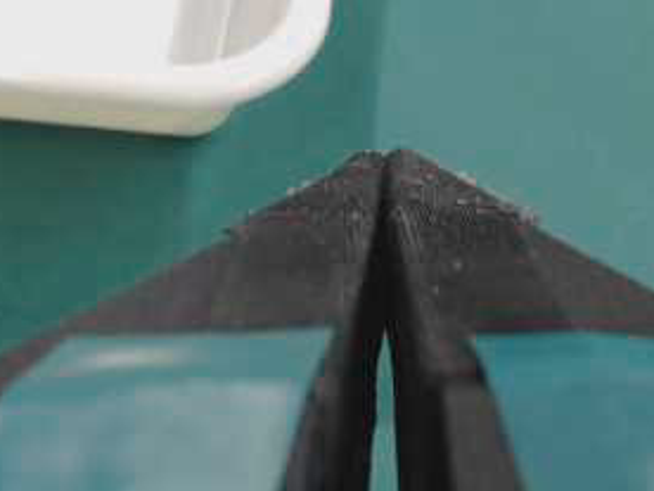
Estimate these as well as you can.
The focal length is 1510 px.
Input: depth check: point (446, 195) vs point (62, 356), which is farther
Output: point (446, 195)
Input: Please report the distance between the lens and point (539, 461).
Output: about 2.7 in
Input: Now find how far point (62, 356) is from point (249, 8).
Output: about 12.1 in
Input: What depth would a depth sensor at the camera report for point (226, 103)?
Output: about 12.7 in
Input: Which is farther away in this picture, point (472, 214) or point (529, 27)?
Output: point (529, 27)
Input: Point (472, 214) is how far from point (539, 461)?
Output: about 1.5 in
Input: What's the depth of point (249, 8) in this frame?
Output: about 14.9 in
